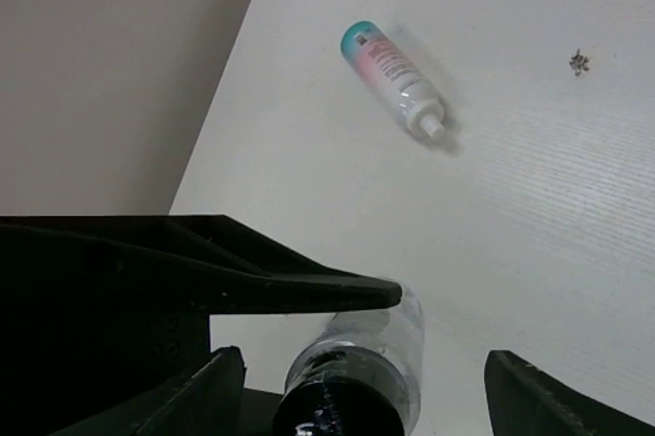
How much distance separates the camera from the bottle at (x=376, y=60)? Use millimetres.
494 millimetres

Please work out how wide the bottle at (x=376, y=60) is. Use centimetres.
4 centimetres

